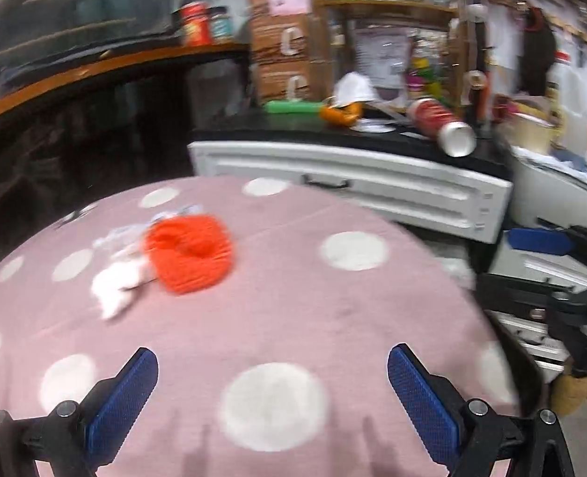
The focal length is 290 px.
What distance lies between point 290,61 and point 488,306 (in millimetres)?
848

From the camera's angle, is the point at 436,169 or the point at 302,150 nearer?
the point at 436,169

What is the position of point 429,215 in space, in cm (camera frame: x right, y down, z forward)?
(29.0, -5.5, 56.3)

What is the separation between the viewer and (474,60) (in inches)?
22.43

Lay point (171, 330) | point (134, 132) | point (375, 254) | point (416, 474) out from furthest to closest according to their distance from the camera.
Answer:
point (134, 132) > point (375, 254) > point (171, 330) > point (416, 474)

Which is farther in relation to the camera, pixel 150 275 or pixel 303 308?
pixel 150 275

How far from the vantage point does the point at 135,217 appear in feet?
1.33

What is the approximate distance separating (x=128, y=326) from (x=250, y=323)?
4.61 inches

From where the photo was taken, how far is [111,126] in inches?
47.27

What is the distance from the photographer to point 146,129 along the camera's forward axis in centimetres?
120.1

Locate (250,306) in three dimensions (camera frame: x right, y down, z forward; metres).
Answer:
(-0.038, 0.059, 0.245)

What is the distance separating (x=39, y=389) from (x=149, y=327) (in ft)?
0.45

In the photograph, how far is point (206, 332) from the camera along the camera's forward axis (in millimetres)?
222

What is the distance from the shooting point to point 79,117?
1206 mm

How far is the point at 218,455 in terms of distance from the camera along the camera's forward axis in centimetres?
13.7

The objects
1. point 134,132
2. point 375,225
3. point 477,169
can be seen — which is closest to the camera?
point 375,225

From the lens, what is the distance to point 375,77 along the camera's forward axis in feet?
2.10

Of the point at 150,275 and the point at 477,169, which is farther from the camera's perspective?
the point at 477,169

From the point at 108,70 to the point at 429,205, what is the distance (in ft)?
2.44

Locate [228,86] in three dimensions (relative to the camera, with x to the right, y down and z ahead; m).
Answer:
(-0.253, -0.634, 1.049)

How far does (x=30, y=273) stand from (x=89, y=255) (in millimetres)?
131

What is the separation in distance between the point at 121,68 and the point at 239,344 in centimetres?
64.5

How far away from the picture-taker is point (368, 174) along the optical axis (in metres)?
0.58
